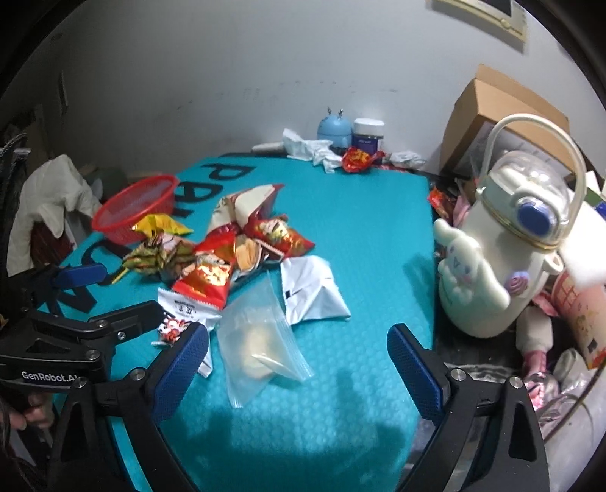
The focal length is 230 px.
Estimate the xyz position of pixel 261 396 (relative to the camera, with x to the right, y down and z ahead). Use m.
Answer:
(-0.028, 0.103, 0.151)

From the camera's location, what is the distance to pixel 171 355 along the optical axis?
74 mm

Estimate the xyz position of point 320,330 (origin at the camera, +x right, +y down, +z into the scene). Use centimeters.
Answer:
(1.9, 6.1, 19.2)

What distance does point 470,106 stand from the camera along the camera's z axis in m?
0.222

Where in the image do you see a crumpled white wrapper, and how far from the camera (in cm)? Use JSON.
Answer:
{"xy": [314, 291], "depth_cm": 18.3}

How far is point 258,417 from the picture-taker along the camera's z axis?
0.138 metres

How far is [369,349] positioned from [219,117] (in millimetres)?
737

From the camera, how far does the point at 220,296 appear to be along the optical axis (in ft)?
0.633

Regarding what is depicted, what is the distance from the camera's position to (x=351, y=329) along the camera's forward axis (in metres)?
0.188

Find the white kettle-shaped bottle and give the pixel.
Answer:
(508,242)

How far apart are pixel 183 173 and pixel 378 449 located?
64.6 cm

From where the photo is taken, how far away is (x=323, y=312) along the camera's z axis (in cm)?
19.0

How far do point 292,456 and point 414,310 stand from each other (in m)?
0.159

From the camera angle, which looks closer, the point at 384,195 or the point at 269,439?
the point at 269,439

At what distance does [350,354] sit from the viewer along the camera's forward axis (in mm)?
171

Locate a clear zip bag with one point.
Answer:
(261, 337)

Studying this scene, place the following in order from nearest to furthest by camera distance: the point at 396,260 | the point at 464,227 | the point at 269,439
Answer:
the point at 269,439 → the point at 464,227 → the point at 396,260

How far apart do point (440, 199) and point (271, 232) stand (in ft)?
0.967

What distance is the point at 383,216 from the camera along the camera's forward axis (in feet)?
1.013

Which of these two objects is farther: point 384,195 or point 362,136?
point 362,136
